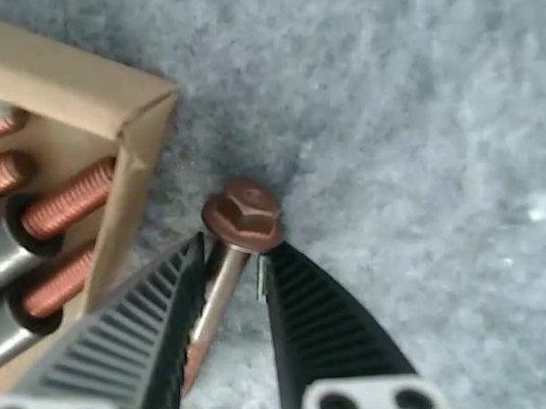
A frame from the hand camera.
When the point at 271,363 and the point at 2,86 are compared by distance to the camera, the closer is the point at 2,86.
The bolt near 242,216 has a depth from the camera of one hundred eleven millimetres.
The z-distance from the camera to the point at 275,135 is one hundred twenty millimetres.
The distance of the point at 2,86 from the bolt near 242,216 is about fifty-seven millimetres.
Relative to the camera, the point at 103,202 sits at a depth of one hundred twenty-four millimetres.
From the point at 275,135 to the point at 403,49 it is thirty-seven millimetres.
